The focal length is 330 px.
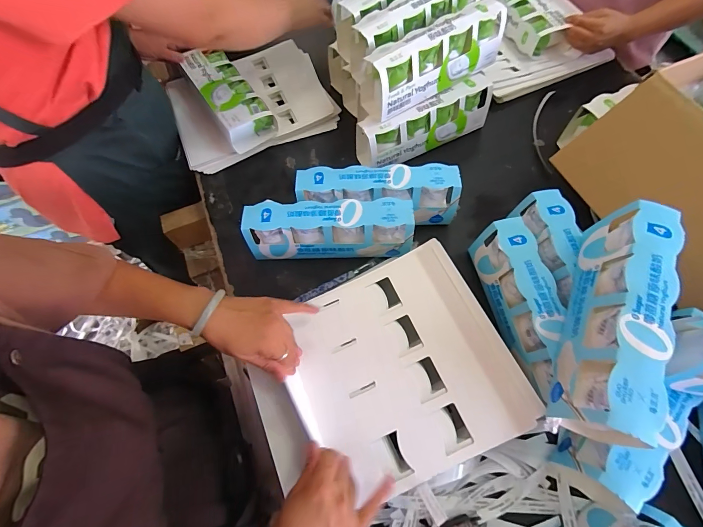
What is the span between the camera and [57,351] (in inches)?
10.50

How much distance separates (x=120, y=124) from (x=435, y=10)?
1.892 feet

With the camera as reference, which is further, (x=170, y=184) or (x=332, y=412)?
(x=170, y=184)

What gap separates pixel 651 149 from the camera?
49.0 centimetres

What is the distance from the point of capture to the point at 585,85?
29.42 inches

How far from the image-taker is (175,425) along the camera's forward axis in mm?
409

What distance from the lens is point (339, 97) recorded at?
771mm

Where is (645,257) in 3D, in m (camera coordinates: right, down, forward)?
(0.322, -0.006, 0.365)

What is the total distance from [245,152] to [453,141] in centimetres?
43.0

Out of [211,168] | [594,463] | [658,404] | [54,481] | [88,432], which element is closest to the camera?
[54,481]

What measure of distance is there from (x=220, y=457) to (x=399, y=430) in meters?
0.242

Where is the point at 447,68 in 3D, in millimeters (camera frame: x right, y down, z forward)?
(168, -339, 579)

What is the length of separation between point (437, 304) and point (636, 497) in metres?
0.292

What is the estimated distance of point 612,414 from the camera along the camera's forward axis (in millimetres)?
310

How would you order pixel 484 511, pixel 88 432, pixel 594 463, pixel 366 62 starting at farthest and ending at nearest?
pixel 366 62, pixel 484 511, pixel 594 463, pixel 88 432

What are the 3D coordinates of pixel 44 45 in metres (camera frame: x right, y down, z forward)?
(-0.374, -0.265, 0.406)

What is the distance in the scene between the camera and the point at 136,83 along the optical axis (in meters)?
0.587

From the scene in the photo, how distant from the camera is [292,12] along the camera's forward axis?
61.2 centimetres

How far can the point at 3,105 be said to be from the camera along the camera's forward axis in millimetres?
443

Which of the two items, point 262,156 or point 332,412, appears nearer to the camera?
point 332,412

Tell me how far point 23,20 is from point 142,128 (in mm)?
210

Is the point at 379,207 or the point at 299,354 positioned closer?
the point at 299,354

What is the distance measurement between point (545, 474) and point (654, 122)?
0.516m
